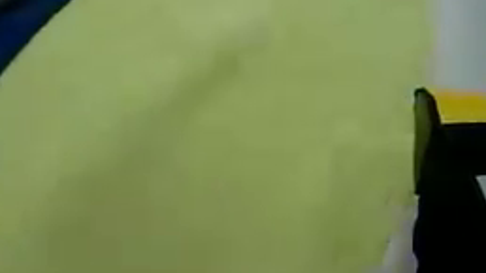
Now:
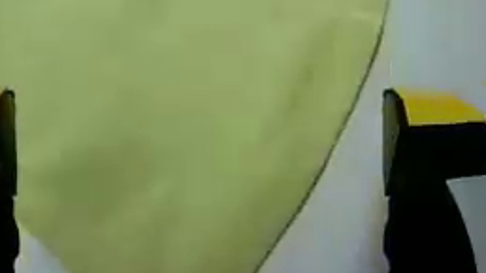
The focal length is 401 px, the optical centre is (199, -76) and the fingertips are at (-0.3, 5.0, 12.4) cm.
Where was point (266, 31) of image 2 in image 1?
[290, 156]
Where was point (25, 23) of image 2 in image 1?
[21, 161]
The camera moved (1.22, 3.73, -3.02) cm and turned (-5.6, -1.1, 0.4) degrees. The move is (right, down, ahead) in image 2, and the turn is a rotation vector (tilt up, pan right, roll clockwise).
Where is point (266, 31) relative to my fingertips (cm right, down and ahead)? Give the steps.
Match in image 1: (290, 156)
Lens distortion: too large to triangulate
Depth ≈ 18.6 cm
Right of the camera ≈ 3.2 cm
Down from the camera ≈ 5.1 cm
Offset = (right, down, depth) - fingertips = (3.2, 5.1, 18.6) - (-0.3, 5.0, 12.4) = (3.5, 0.1, 6.2) cm
Between the fingers? no
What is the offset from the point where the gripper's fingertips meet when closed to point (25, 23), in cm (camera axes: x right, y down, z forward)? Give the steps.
Match in image 1: (21, 161)
Lens distortion: too large to triangulate
Depth ≈ 18.0 cm
Right of the camera ≈ -8.5 cm
Down from the camera ≈ 4.9 cm
Offset = (right, down, depth) - fingertips = (-8.5, 4.9, 18.0) - (-0.3, 5.0, 12.4) = (-8.2, -0.1, 5.6) cm
Between the fingers? no
